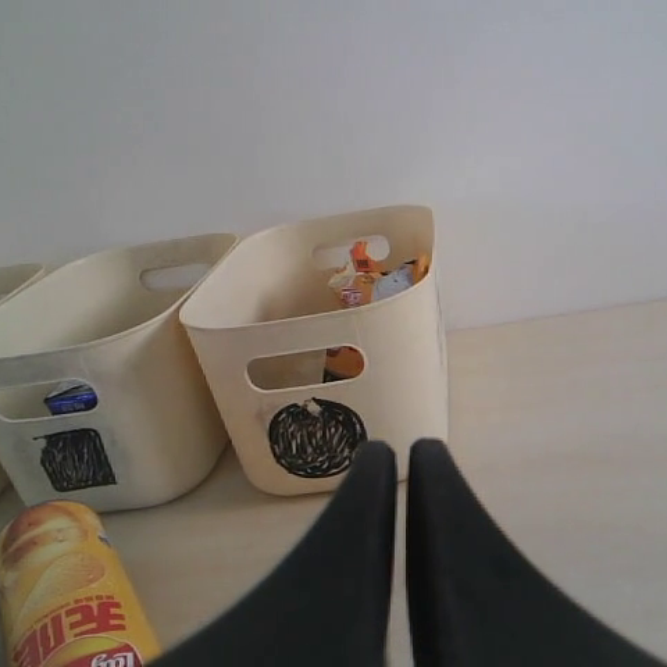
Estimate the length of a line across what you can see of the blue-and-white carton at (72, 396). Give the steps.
True span: about 3.5 cm
Endpoints: (44, 400), (94, 394)
Span in pixels = sqrt((94 - 44)^2 + (400 - 394)^2) = 50 px
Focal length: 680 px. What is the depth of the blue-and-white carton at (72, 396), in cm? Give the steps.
Depth = focal length * true span / span in pixels = 680 * 3.5 / 50 = 47.6 cm
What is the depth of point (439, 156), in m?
0.633
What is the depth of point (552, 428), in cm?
52.3
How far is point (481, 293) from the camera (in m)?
0.695
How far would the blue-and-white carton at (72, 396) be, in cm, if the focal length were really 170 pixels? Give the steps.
Depth = focal length * true span / span in pixels = 170 * 3.5 / 50 = 11.9 cm
